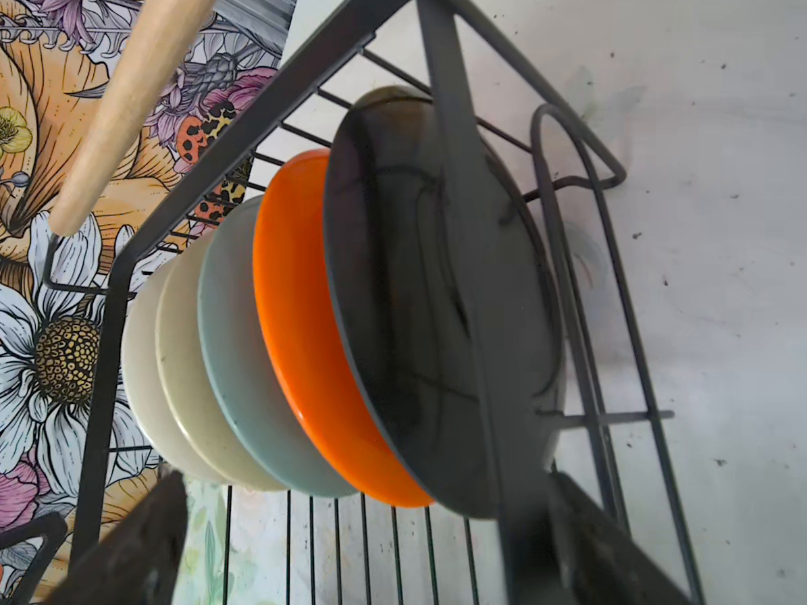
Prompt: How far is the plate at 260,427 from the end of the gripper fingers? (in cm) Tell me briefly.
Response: Roughly 9.2 cm.

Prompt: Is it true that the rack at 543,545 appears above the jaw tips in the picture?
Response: No.

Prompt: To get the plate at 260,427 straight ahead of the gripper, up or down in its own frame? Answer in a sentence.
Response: Go down.

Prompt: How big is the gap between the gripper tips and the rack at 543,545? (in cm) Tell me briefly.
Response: About 3.6 cm straight-line.

